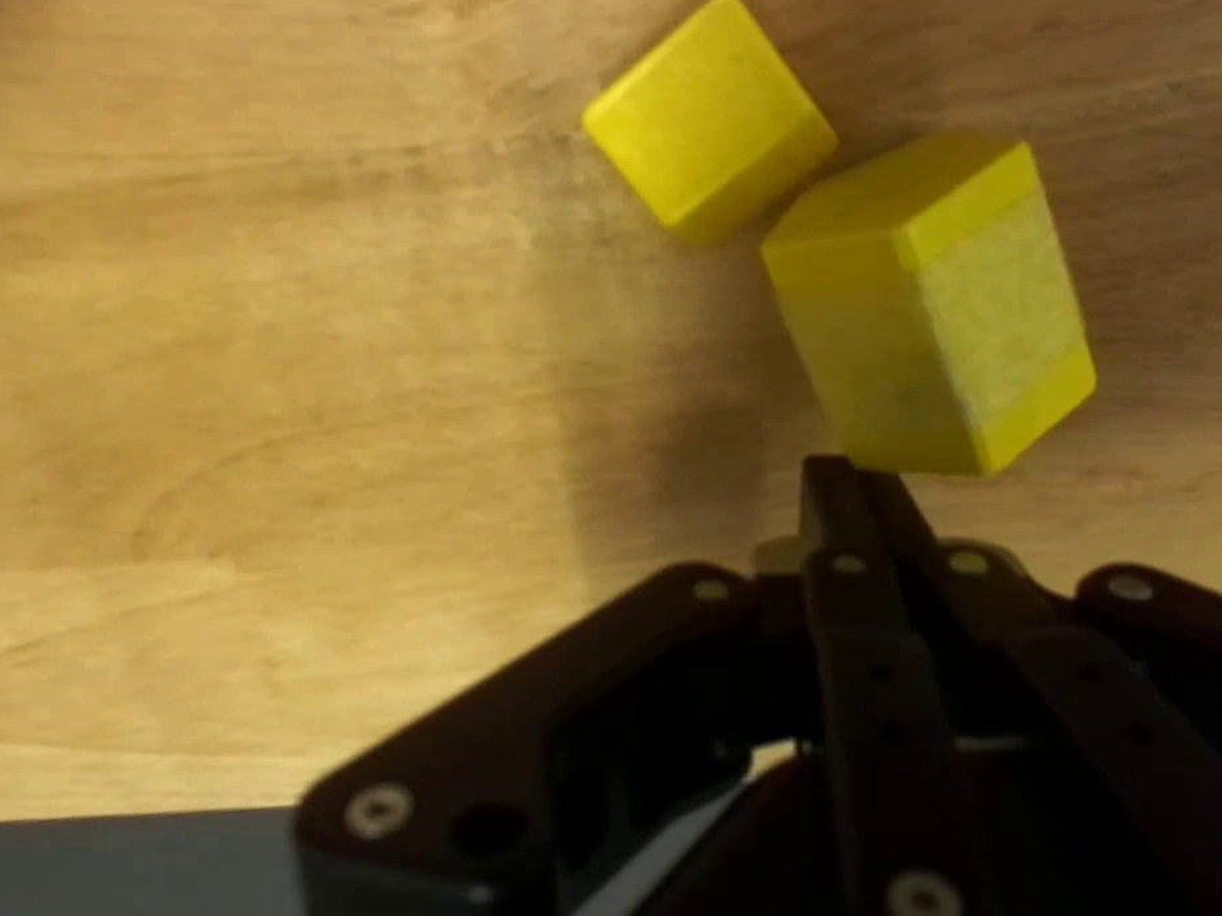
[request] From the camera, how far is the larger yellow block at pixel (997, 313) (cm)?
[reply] 12.6 centimeters
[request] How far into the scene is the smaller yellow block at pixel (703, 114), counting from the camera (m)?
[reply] 0.139 meters
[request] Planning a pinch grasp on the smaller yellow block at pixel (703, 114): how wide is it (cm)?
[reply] 2.8 centimeters
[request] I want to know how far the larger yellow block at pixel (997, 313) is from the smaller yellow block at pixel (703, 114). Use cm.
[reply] 5.0 centimeters
